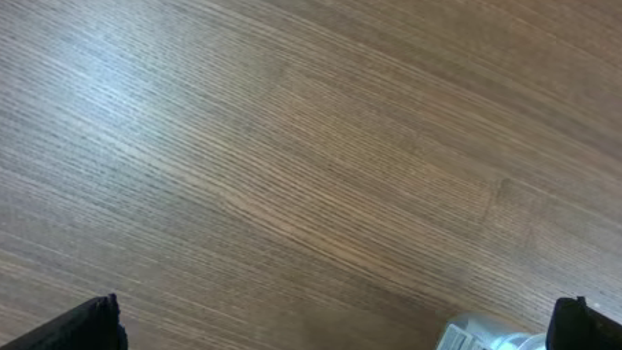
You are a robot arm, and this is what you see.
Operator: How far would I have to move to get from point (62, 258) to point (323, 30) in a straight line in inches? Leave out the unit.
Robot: 8.3
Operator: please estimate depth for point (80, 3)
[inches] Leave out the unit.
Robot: 10.9
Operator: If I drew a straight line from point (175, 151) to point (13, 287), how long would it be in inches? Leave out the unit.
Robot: 4.6
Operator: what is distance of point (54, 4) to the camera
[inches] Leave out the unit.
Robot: 10.9
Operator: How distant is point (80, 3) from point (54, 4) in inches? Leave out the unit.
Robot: 0.6
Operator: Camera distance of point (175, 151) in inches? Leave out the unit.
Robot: 10.9
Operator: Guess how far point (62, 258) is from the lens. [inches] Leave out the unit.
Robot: 10.5
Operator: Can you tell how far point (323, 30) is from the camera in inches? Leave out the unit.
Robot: 11.6
